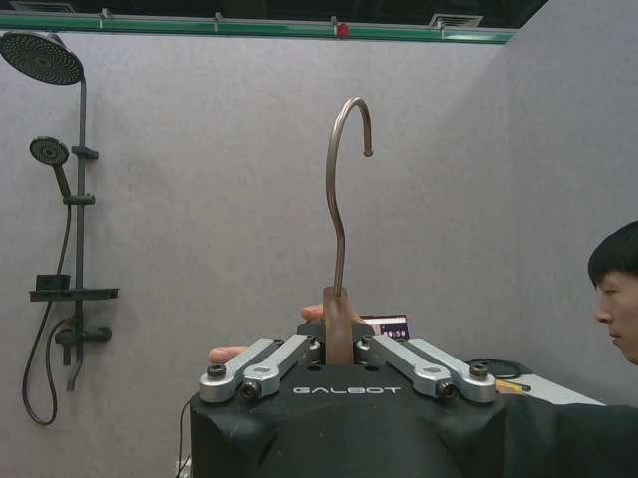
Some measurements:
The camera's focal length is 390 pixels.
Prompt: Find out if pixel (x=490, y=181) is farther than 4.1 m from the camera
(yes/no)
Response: no

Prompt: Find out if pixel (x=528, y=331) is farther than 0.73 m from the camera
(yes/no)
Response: yes

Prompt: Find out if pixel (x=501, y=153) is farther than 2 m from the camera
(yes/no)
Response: no

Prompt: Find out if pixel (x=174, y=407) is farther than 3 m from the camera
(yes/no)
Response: no

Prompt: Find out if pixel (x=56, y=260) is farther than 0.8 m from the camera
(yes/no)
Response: yes

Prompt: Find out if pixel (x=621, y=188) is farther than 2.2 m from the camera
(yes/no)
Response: no

